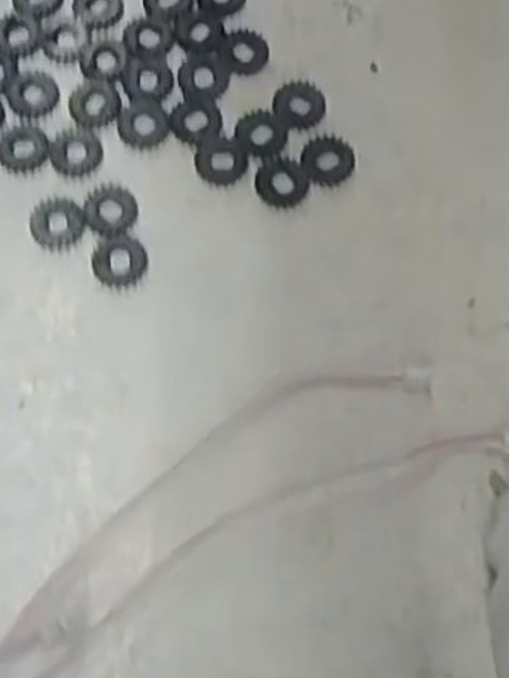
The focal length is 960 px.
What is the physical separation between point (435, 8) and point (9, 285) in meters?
0.107

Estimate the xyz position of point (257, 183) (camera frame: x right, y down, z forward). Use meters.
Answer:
(0.001, -0.031, 0.191)

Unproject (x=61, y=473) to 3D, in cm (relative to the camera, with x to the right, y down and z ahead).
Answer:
(-3.5, 2.4, 17.6)

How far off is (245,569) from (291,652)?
0.015 metres

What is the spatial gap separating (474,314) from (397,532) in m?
0.043

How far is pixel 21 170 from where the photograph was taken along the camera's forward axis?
18.9 centimetres

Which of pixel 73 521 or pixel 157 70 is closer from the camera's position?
pixel 73 521

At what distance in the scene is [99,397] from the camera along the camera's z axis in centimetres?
17.9

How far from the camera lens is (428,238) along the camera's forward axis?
19.1 centimetres

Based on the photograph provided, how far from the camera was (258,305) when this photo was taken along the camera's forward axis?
0.186 m

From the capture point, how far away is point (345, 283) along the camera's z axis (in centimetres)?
18.8

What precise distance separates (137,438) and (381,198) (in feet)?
0.221

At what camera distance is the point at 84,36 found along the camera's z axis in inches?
7.74

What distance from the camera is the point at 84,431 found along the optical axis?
0.177 metres

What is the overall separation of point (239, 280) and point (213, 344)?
0.045 feet

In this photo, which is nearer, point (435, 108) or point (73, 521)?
point (73, 521)

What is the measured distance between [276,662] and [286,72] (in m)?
0.113

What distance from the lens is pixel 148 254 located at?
18.6cm

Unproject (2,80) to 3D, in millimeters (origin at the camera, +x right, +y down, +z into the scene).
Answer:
(-53, -54, 193)

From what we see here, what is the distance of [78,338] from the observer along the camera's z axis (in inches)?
7.15
